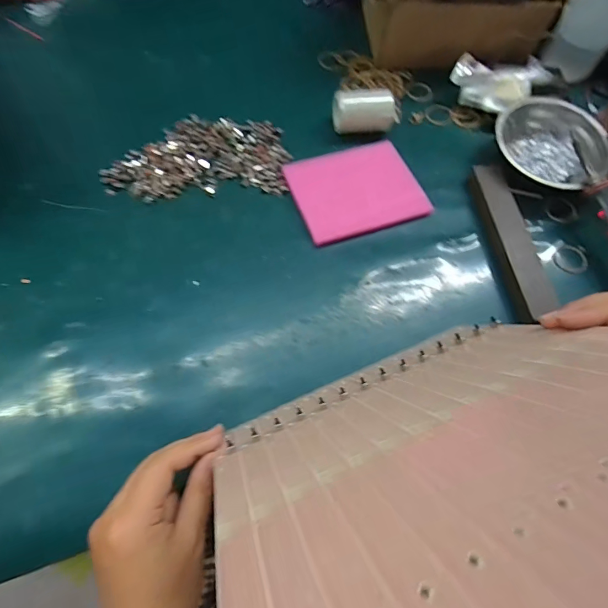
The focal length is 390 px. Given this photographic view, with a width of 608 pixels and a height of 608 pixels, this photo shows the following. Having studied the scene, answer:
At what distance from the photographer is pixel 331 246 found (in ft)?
1.326

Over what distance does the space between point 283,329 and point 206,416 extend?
0.103 metres

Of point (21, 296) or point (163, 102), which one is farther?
point (163, 102)

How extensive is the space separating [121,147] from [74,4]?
0.965 ft

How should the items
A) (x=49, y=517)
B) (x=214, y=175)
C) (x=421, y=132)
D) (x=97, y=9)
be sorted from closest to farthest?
(x=49, y=517), (x=214, y=175), (x=421, y=132), (x=97, y=9)

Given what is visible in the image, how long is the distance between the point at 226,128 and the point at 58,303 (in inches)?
10.70

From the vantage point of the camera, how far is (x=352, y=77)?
1.728ft

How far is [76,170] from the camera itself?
43.7 centimetres

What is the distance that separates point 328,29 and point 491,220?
0.405 m

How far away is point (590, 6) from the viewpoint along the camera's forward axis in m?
0.463

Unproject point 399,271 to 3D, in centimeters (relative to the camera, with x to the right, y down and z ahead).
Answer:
(9.8, -3.4, 39.7)

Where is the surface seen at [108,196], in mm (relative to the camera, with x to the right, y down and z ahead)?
(-212, -117, 420)

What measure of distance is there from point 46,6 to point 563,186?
0.727 metres

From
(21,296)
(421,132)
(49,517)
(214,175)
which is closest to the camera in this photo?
(49,517)

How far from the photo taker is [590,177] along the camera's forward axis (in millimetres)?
403

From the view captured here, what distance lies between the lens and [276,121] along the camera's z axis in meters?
0.480

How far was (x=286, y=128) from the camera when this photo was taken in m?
0.475

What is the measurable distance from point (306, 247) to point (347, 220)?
2.19 inches

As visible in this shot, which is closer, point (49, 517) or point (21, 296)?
point (49, 517)

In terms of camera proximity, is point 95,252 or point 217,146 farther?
point 217,146

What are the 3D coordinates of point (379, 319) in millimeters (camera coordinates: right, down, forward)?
(73, 15, 374)

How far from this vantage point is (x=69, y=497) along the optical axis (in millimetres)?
297

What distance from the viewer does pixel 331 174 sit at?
17.37 inches
